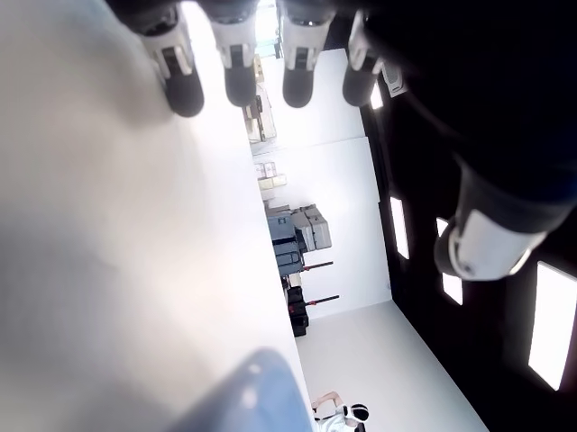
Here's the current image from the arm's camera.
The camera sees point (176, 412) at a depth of 0.06 m.
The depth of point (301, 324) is 3.78 m.
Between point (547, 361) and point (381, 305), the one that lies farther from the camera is point (381, 305).
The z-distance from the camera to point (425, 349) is 3.25 m.
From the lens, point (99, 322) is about 0.05 m away.
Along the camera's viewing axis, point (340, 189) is 3.76 m out.
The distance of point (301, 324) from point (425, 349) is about 1.29 m.
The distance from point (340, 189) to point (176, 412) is 3.76 m.
